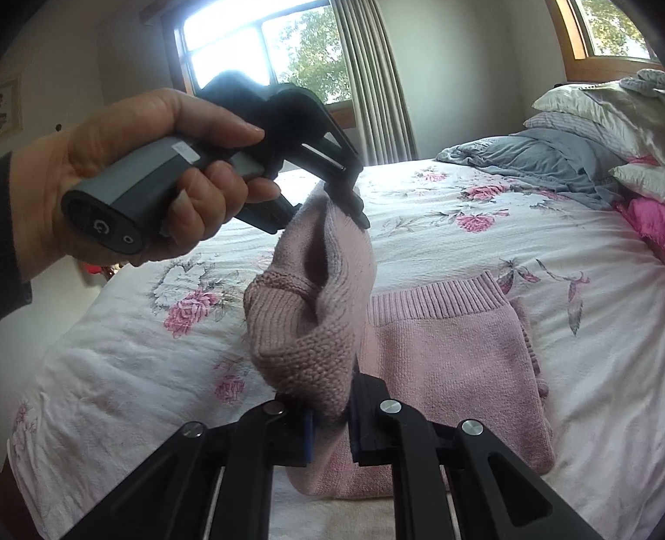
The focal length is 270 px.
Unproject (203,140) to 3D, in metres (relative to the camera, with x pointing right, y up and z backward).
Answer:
(-0.074, 0.077, -0.129)

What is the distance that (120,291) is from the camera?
527 mm

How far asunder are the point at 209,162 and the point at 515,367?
0.326 m

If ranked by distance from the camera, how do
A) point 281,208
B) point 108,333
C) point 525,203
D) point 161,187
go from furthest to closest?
1. point 525,203
2. point 108,333
3. point 281,208
4. point 161,187

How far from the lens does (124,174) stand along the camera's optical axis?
84mm

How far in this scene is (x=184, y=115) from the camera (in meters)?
0.114

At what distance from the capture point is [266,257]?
53.4 centimetres

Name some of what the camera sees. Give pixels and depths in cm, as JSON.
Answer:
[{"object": "floral bedspread", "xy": [483, 235], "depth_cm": 43.7}, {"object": "small pink knit sweater", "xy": [439, 365], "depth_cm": 26.9}, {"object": "curtain", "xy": [374, 78], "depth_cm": 138.6}]

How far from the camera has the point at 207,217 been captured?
125 millimetres

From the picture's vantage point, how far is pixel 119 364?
1.063ft

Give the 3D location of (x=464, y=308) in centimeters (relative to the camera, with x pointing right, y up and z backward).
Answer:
(17.7, -5.0, -32.4)

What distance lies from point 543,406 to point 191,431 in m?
0.292

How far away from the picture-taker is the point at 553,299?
27.7cm

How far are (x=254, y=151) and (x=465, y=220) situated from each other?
468 mm

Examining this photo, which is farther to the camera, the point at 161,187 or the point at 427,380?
the point at 427,380

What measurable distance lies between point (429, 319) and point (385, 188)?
0.631 metres

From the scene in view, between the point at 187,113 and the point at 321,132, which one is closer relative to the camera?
the point at 187,113

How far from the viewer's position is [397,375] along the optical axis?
0.275 metres
